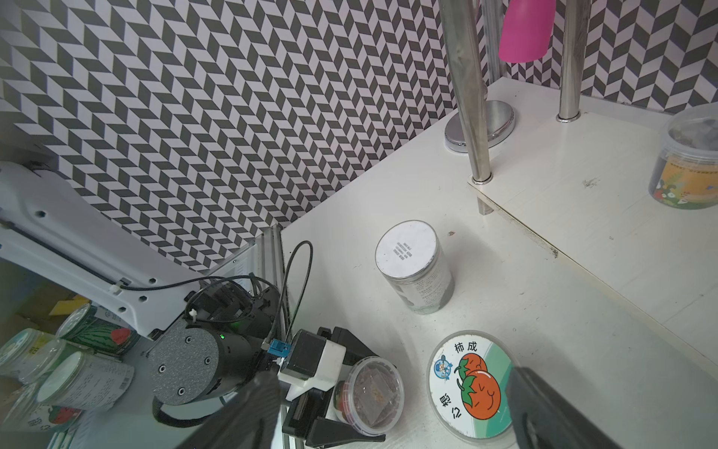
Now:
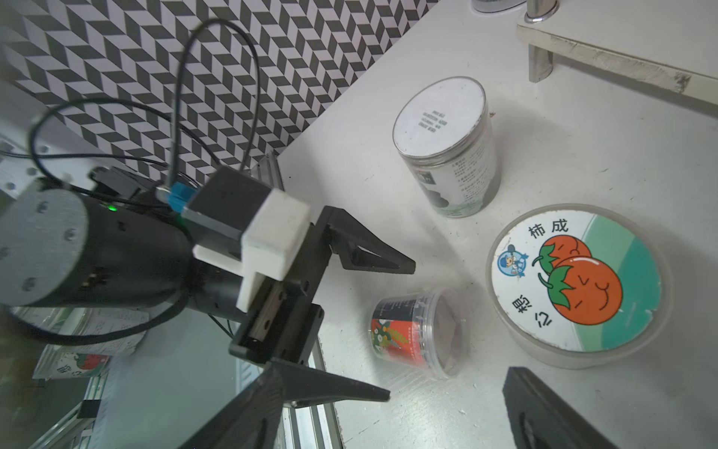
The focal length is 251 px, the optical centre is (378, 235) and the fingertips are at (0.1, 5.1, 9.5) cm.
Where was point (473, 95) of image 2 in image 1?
[430, 238]
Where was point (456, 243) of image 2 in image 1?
[417, 336]
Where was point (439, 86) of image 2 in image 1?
[409, 225]
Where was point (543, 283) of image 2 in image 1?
[459, 386]
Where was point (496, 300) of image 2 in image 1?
[430, 395]
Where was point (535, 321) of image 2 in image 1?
[451, 414]
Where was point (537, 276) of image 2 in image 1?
[456, 380]
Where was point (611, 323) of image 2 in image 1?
[492, 420]
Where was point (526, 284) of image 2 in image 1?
[449, 386]
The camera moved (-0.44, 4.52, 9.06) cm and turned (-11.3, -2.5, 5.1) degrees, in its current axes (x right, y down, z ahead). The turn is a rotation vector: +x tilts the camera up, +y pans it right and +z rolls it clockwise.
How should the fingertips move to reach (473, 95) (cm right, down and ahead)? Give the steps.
In image 1: (430, 238)
Lens distortion: small, but non-square pixels can throw off triangulation
Estimated depth ≈ 20.3 cm
Right of the camera ≈ 7.7 cm
Down from the camera ≈ -10.6 cm
From the fingertips = (right, down, depth) - fingertips = (7.7, -10.6, 20.3) - (0.1, 5.1, 9.5) = (7.6, -15.7, 10.8) cm
Between the fingers? no
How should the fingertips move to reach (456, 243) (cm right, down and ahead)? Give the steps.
In image 1: (417, 336)
Lens distortion: small, but non-square pixels can throw off triangulation
Estimated depth ≈ 26.2 cm
Right of the camera = (x - centre x) × depth / focal length = (456 - 378) × 26.2 / 251 = 8.1 cm
Down from the camera = (y - centre y) × depth / focal length = (243 - 235) × 26.2 / 251 = 0.8 cm
From the fingertips = (right, down, depth) - fingertips = (8.1, 0.8, 26.2) - (0.1, 5.1, 9.5) = (8.0, -4.3, 16.7) cm
Between the fingers? no
